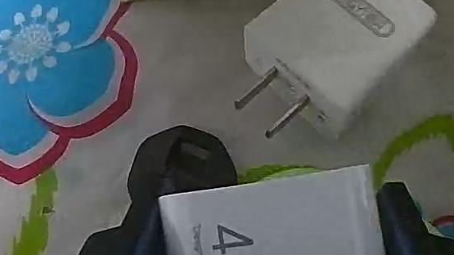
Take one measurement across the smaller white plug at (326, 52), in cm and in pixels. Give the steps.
Physical size ≈ 3.9 cm
Endpoints: (271, 5), (371, 91)
Size in the image = √((371 − 271)² + (91 − 5)²) = 132 px
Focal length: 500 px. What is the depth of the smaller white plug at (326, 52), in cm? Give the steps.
Distance = focal length × physical size ÷ size in the image = 500 × 3.9 ÷ 132 = 14.8 cm
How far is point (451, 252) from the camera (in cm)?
8.2
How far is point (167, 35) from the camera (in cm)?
17.2
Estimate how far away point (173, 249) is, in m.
0.097
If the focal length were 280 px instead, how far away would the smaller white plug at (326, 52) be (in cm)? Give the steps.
Distance = focal length × physical size ÷ size in the image = 280 × 3.9 ÷ 132 = 8.3 cm
